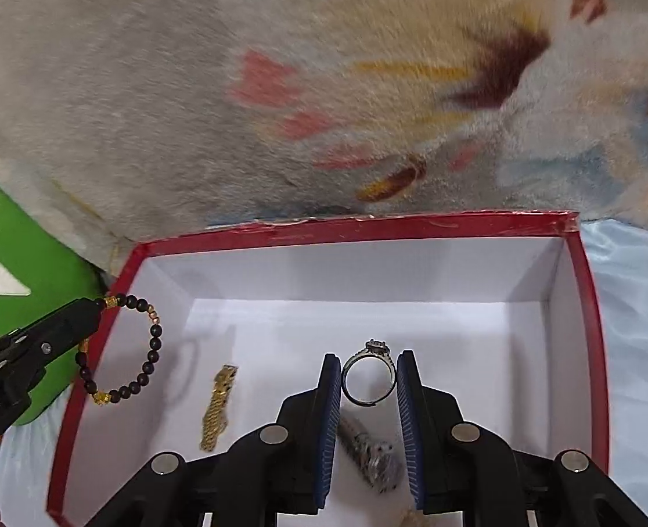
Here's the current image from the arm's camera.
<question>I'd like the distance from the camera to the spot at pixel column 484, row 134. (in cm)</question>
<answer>16.8 cm</answer>
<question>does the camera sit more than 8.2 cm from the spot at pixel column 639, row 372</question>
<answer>yep</answer>
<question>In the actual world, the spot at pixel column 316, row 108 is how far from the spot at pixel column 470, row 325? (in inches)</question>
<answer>6.6 in</answer>
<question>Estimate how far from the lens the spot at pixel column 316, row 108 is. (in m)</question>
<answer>0.180 m</answer>
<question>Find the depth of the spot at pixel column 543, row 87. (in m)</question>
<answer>0.132 m</answer>
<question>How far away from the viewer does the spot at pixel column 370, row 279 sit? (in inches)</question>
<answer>9.4 in</answer>
